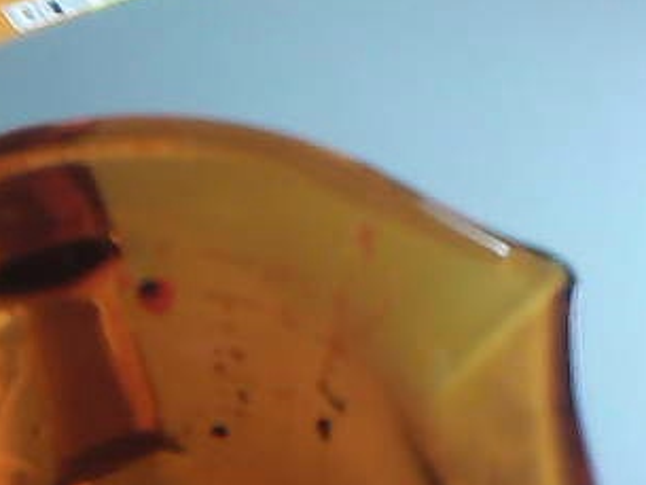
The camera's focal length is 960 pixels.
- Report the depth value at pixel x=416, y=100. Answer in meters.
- Depth: 2.121 meters.
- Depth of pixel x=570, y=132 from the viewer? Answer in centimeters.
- Maybe 201.9 centimeters.
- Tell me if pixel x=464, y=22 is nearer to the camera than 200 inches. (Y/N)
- Y
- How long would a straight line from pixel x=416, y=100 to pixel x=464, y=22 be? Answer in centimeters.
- Estimated: 24.1 centimeters.
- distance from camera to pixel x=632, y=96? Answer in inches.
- Close to 80.0 inches.
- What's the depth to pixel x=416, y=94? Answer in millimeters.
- The camera is 2126 millimeters from pixel x=416, y=94.
